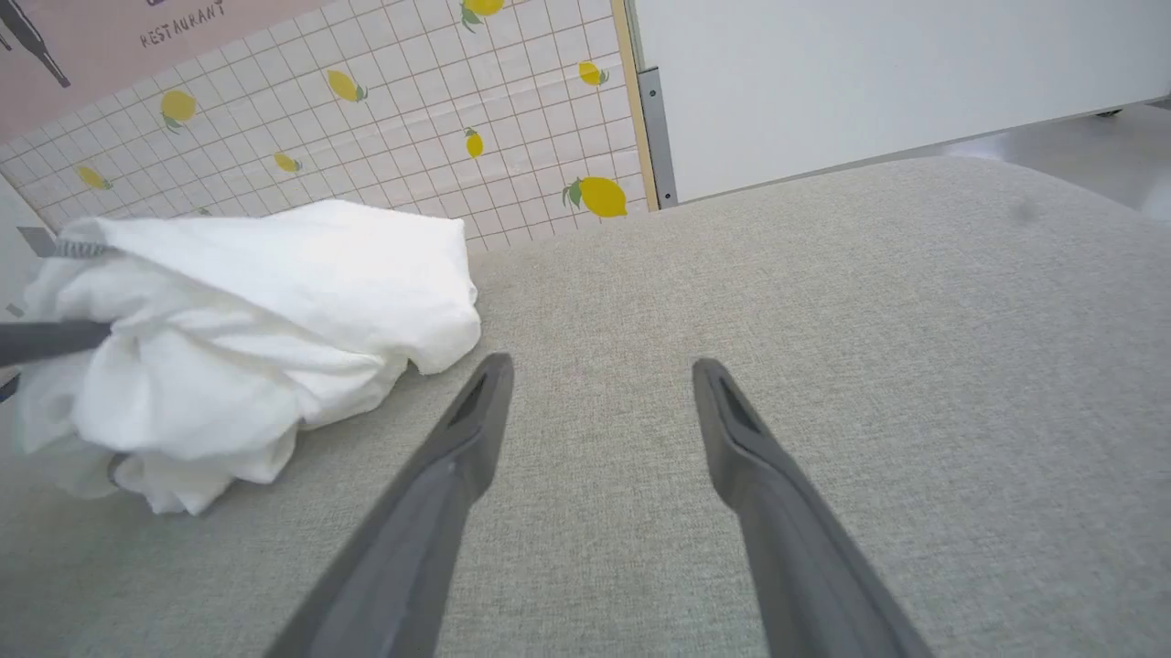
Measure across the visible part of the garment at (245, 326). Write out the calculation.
True span ≈ 13.1 cm
Edge pixels: (237, 218), (257, 483)
Apparent span = sqrt((257 - 237)^2 + (483 - 218)^2) = 266 px
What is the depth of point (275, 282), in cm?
20.7
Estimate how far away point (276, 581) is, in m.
0.173
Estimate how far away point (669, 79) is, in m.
0.914
